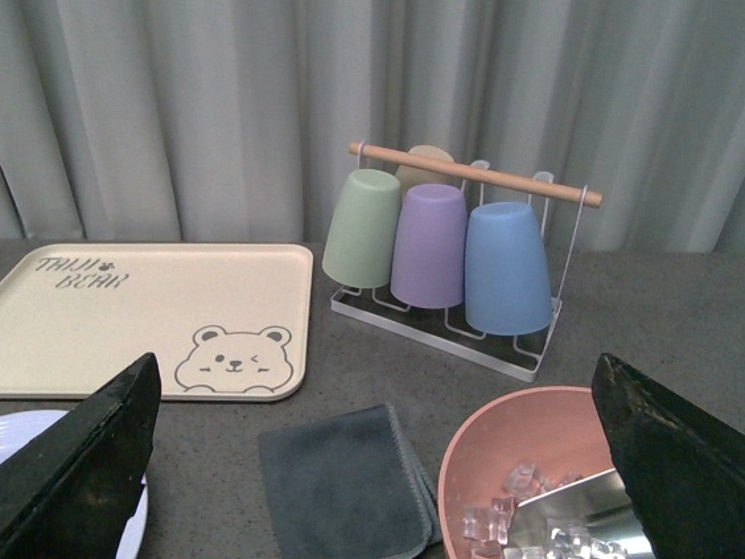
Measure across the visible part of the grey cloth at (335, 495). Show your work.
Real span ≈ 12.0 cm
Endpoints: (270, 511), (425, 475)
Apparent span = √((425 − 270)² + (511 − 475)²) = 159 px
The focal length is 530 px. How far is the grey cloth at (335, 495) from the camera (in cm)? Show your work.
Depth = focal length × real span ÷ apparent span = 530 × 12.0 ÷ 159 = 40.0 cm
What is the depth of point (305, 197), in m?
0.737
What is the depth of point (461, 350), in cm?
53.3
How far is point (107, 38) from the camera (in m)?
0.592
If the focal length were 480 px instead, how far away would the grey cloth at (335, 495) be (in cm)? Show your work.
Depth = focal length × real span ÷ apparent span = 480 × 12.0 ÷ 159 = 36.2 cm
